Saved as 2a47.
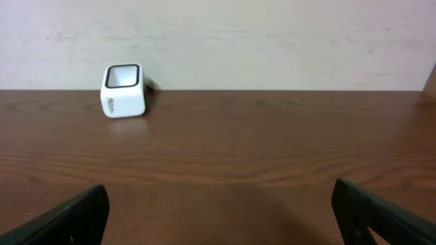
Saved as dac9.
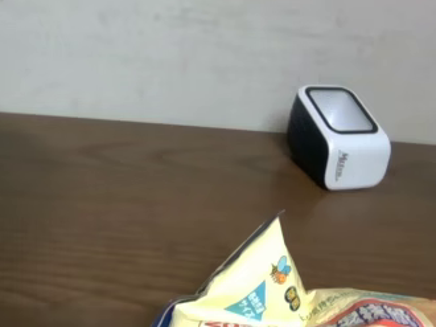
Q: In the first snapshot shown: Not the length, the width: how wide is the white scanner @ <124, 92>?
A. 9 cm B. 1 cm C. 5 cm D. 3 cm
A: A. 9 cm
